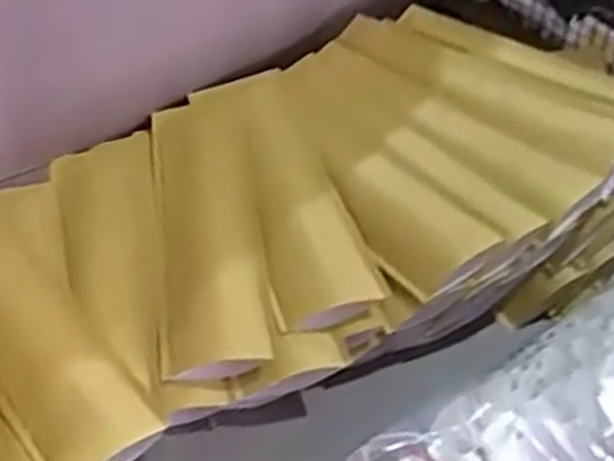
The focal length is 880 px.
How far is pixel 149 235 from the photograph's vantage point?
62.5 centimetres

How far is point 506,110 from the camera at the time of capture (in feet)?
2.31

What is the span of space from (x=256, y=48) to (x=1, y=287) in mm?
320

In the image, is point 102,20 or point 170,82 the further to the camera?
point 170,82

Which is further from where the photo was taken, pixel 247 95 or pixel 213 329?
pixel 247 95

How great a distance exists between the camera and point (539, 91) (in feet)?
2.35

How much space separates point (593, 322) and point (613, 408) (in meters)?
0.08

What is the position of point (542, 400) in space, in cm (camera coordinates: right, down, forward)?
(13.2, 9.6, 53.0)

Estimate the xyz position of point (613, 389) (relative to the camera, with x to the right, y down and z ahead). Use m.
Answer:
(0.164, 0.085, 0.509)

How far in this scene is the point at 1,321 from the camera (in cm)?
57.6

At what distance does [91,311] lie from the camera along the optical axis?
0.59 meters

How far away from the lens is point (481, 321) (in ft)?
2.18

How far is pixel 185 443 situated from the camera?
0.55m

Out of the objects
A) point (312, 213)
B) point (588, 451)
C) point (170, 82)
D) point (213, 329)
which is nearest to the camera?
point (588, 451)

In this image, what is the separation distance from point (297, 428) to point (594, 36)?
45.3 centimetres

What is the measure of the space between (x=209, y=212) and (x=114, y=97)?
0.471 ft

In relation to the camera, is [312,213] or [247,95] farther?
[247,95]

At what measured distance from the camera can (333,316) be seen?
589 mm

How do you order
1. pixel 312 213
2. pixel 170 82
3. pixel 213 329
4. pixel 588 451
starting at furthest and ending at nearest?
pixel 170 82
pixel 312 213
pixel 213 329
pixel 588 451

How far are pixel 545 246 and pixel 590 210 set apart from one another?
0.163ft

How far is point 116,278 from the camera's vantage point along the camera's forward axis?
0.60 meters

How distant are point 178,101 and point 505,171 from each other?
28.5 centimetres

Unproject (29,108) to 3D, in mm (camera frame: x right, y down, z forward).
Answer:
(-211, -92, 641)
